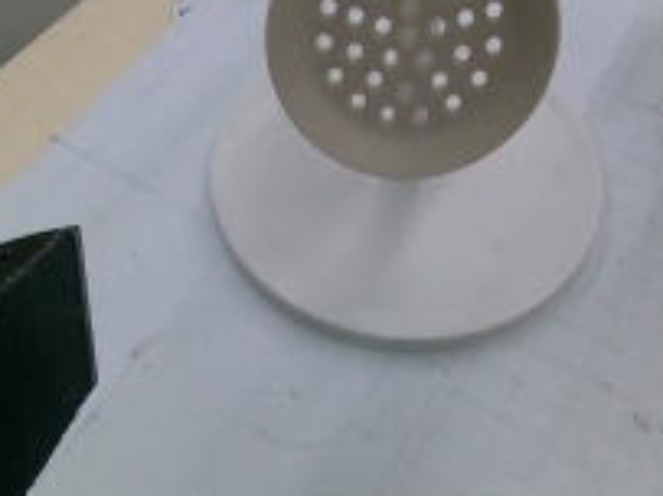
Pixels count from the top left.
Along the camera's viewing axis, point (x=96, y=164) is 39.5 cm out.
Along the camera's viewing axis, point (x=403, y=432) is 31.6 cm out.
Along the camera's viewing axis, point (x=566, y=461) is 30.9 cm out.
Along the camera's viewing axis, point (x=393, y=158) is 28.8 cm out.
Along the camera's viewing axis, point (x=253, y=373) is 33.0 cm out.
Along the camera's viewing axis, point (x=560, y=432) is 31.6 cm out.
